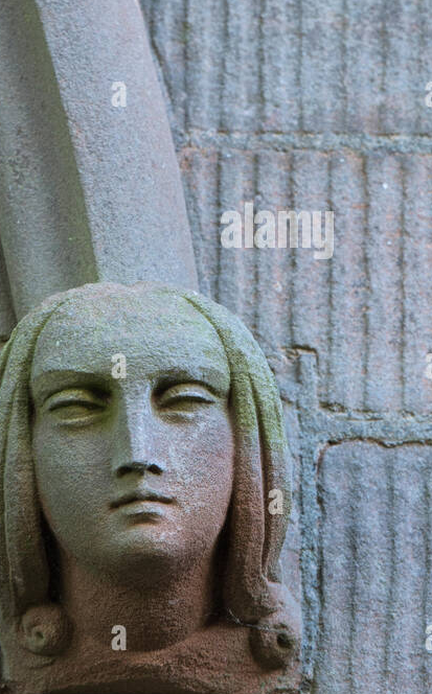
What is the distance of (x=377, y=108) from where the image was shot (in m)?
2.93

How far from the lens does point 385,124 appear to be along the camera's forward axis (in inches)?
115

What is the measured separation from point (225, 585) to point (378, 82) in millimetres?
827

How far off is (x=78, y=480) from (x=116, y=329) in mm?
198

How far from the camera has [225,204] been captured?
2886mm

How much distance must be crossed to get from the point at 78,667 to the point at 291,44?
3.25 ft

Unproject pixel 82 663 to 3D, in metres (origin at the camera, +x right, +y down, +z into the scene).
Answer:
(-0.18, 0.42, 2.63)

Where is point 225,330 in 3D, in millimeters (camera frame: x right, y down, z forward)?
(12, -21, 2588)

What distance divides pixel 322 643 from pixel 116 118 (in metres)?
0.80

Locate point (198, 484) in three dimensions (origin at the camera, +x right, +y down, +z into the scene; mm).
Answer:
(-22, 173, 2482)

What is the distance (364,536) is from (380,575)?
59 millimetres

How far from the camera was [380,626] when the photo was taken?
2716 mm

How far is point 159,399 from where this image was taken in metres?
2.51

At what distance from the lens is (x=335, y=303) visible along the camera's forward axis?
286 cm

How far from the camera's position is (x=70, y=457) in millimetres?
2488

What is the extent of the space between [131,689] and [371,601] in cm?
35

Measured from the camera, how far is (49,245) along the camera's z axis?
9.08ft

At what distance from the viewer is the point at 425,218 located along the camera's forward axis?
289cm
